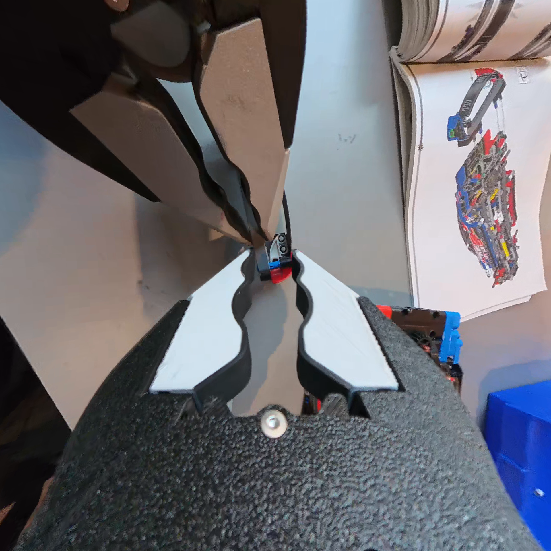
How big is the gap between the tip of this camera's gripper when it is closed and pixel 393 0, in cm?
24.7

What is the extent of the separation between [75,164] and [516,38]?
353 millimetres

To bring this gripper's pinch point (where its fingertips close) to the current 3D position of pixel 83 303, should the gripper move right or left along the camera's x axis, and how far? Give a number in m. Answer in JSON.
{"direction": "left", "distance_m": 0.131}

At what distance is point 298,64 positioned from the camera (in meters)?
0.08

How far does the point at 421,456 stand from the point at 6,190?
0.764ft

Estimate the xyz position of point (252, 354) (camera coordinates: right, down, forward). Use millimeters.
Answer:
(-19, 67, 198)

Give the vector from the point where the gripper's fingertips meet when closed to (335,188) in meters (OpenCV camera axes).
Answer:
(0.053, -0.062, 0.050)

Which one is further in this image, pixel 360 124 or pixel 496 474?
pixel 360 124

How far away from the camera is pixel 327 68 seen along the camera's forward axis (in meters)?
0.19

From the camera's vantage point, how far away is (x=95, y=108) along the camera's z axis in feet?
0.24

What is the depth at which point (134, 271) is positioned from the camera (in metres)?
0.17

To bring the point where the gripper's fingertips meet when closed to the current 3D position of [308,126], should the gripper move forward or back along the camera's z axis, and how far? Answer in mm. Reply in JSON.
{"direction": "forward", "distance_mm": 37}

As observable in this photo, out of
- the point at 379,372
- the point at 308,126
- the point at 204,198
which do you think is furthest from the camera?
the point at 308,126

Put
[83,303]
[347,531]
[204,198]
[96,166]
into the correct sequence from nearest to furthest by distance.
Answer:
1. [347,531]
2. [96,166]
3. [204,198]
4. [83,303]

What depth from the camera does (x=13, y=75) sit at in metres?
0.06

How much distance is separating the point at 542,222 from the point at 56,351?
505 mm

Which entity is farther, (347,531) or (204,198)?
(204,198)

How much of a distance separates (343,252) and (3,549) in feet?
1.90

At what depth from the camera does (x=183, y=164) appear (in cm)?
9.4

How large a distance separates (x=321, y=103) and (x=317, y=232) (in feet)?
0.34

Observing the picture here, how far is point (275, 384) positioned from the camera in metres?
0.21

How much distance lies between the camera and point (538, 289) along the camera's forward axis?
0.28m

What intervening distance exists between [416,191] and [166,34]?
0.712 feet

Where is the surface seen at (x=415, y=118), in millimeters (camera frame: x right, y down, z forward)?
(117, -131, 193)

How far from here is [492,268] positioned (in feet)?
0.87

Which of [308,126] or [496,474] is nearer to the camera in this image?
[496,474]

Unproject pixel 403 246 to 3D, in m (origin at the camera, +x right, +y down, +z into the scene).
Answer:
(0.126, -0.028, 0.229)
